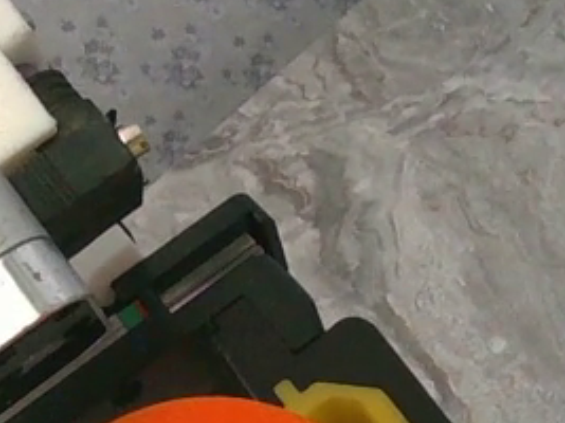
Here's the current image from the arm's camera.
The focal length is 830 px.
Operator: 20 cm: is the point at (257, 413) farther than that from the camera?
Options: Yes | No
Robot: No
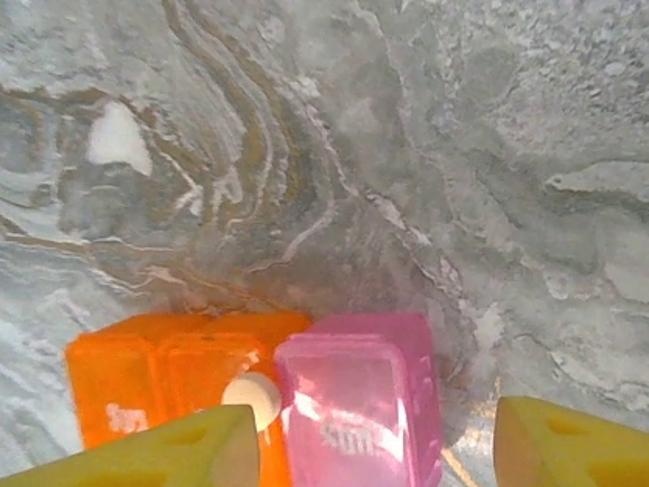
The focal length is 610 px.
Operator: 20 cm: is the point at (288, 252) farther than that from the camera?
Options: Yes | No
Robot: No
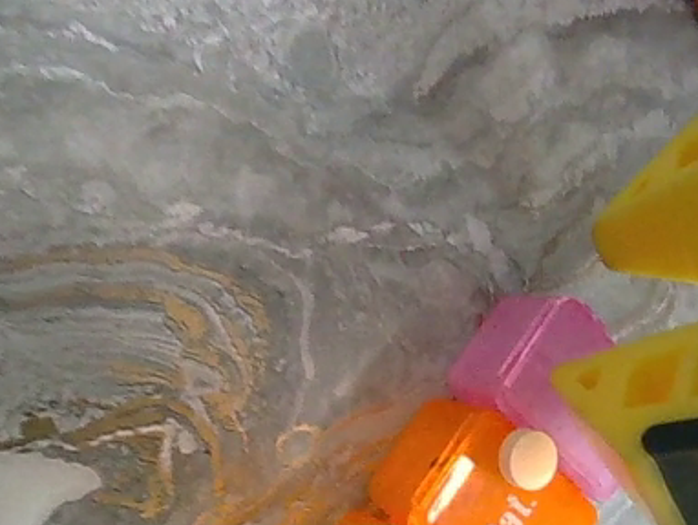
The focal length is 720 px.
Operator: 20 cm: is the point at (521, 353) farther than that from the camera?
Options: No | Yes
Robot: No
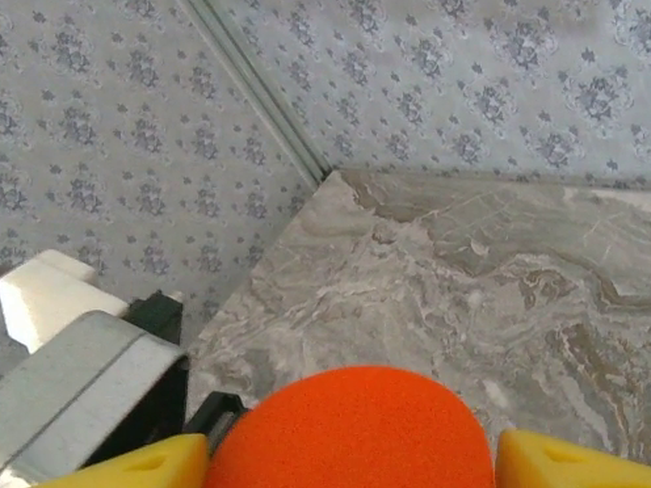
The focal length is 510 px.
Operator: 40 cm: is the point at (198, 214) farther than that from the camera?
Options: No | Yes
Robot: Yes
